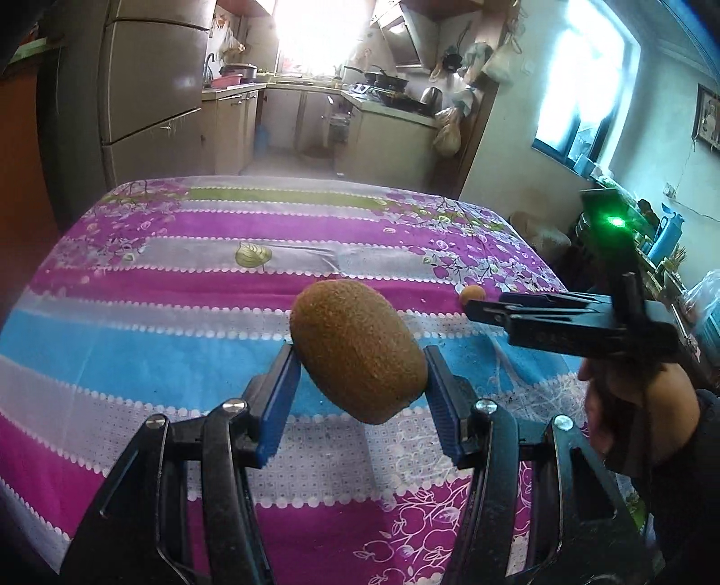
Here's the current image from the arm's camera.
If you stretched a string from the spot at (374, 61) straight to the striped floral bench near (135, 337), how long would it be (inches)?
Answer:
122.2 inches
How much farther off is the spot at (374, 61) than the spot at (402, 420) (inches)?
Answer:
77.7 inches
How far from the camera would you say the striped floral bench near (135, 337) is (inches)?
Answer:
5.9 inches
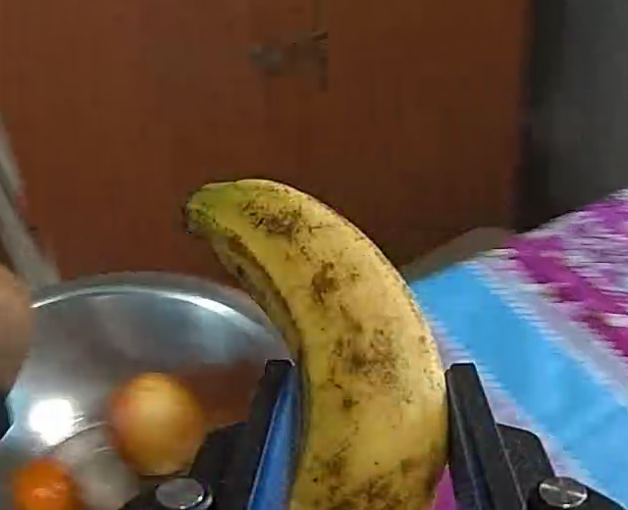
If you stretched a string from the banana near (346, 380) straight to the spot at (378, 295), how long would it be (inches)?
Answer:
0.7 inches
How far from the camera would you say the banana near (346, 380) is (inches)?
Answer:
4.1 inches
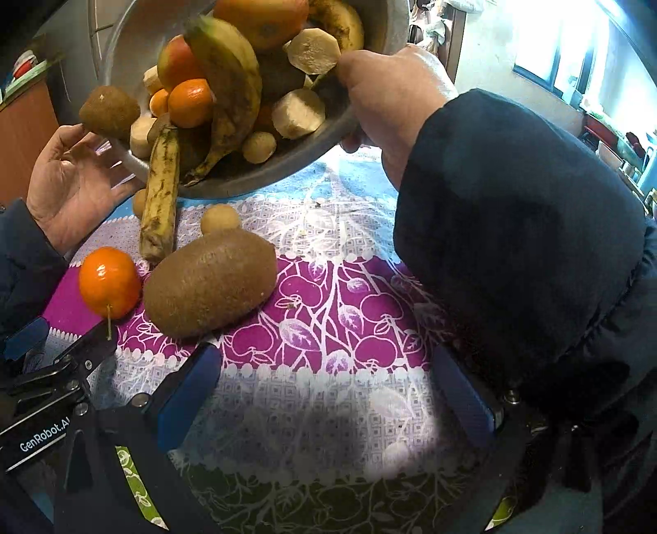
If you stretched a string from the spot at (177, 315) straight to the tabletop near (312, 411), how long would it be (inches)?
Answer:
2.8 inches
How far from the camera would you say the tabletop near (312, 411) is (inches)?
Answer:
3.9 inches
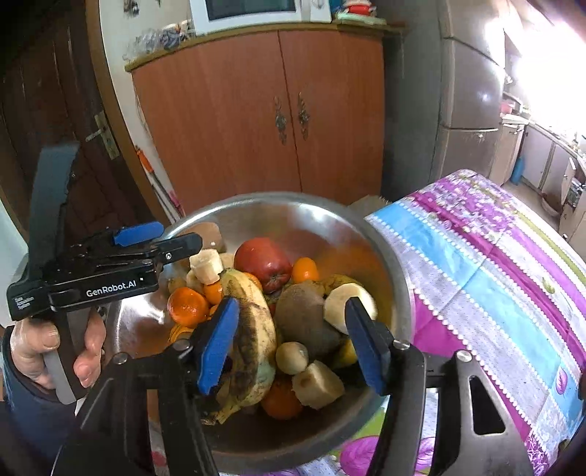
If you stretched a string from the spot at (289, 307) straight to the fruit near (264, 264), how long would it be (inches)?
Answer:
2.7 inches
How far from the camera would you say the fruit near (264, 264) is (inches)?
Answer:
8.9 inches
